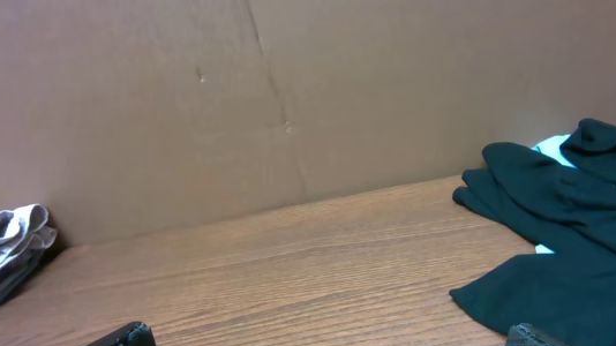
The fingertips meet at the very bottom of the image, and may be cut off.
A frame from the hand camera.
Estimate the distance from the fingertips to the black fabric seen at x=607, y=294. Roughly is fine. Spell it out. Three hundred fifteen millimetres.
